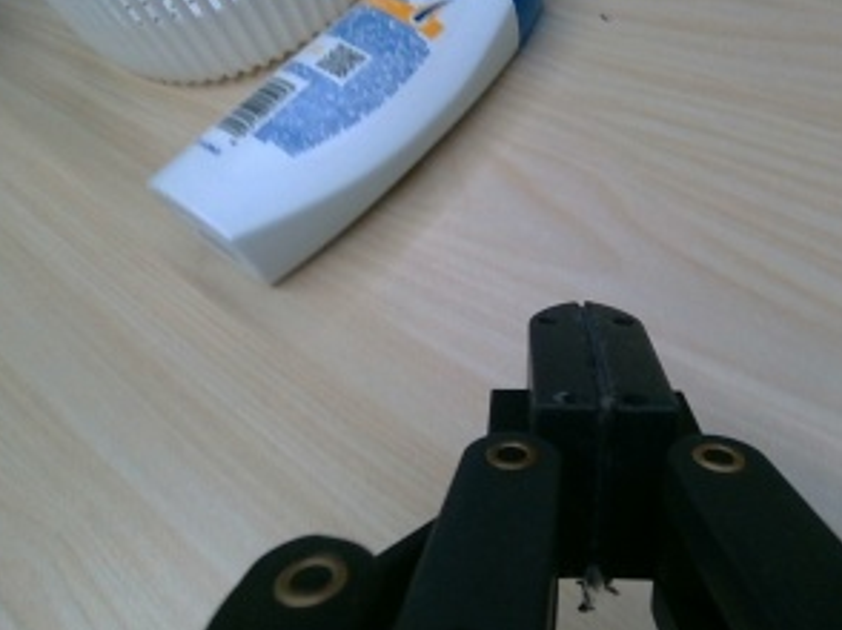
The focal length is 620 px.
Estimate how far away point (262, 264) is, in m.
0.19
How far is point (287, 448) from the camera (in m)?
0.17
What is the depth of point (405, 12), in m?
0.21
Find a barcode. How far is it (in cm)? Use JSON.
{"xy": [276, 90], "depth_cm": 19.9}
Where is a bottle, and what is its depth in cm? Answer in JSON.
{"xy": [305, 156], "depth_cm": 18.9}
